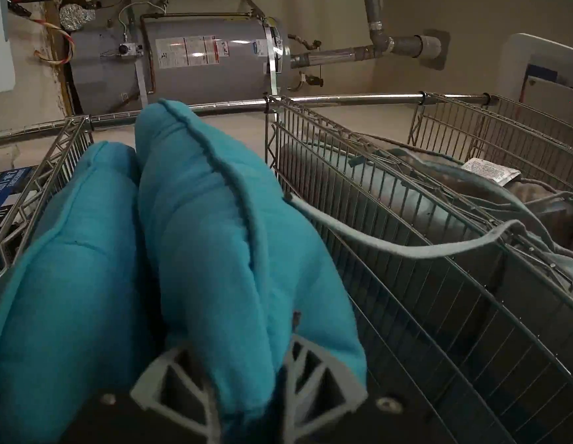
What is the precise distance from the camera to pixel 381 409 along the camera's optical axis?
72 mm

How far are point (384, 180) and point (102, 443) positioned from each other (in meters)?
0.375

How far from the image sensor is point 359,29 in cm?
284.9

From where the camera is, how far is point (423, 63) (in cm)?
258.0

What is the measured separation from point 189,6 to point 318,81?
44.75 inches

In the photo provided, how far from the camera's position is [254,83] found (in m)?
2.204

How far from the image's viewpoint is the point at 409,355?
1.245 feet

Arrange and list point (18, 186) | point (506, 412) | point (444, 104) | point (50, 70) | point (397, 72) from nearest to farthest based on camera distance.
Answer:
point (506, 412), point (18, 186), point (444, 104), point (50, 70), point (397, 72)

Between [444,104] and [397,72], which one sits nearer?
[444,104]

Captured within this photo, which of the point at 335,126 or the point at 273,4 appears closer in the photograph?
the point at 335,126

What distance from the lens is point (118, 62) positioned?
1734 mm

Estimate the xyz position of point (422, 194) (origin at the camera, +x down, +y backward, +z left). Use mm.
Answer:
(-26, -300, -125)

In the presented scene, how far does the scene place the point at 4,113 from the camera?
1506mm

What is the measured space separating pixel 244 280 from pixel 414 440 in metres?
0.059

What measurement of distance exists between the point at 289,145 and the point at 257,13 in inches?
80.13

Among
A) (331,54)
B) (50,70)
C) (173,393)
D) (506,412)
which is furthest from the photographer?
(331,54)

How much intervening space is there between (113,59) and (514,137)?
1.970 metres

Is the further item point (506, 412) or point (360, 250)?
point (360, 250)

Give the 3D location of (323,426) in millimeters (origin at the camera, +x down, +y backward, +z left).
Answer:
(46, -67, -9)

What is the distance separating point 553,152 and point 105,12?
2431 mm

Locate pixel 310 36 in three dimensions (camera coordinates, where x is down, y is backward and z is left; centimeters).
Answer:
(-157.6, -271.8, -21.9)

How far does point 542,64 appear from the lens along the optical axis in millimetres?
743

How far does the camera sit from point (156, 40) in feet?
6.002
